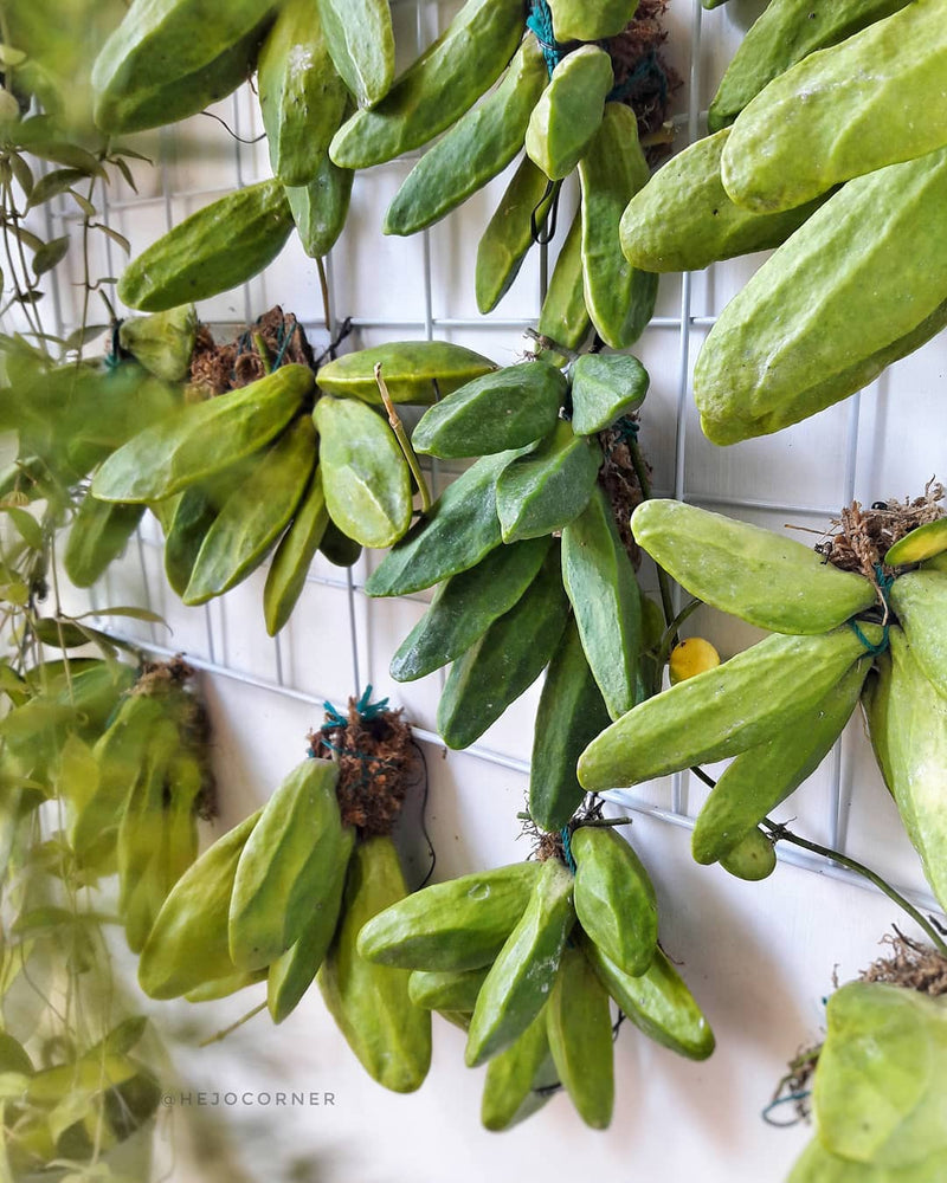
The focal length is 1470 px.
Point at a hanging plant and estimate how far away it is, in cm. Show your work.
Position in the image: (305, 896)
Endpoints: (281, 1020), (369, 686)
Size in the image = √((369 − 281)² + (1020 − 686)²) = 345 px
Physical size ≈ 18.0 cm
Depth = focal length × physical size ÷ size in the image = 1470 × 18.0 ÷ 345 = 76.7 cm
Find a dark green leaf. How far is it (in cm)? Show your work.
Position in the image: (128, 613)
Endpoints: (73, 618), (163, 618)
Size in the image = 163 − 73 = 90 px
Physical size ≈ 3.7 cm
Depth = focal length × physical size ÷ size in the image = 1470 × 3.7 ÷ 90 = 60.4 cm
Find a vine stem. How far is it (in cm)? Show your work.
Position in the image: (648, 496)
Endpoints: (633, 439), (674, 640)
Size in the image = √((674 − 633)² + (640 − 439)²) = 205 px
Physical size ≈ 9.2 cm
Depth = focal length × physical size ÷ size in the image = 1470 × 9.2 ÷ 205 = 66.0 cm
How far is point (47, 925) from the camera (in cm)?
47.4
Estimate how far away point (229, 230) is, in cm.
71.9
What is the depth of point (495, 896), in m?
0.710
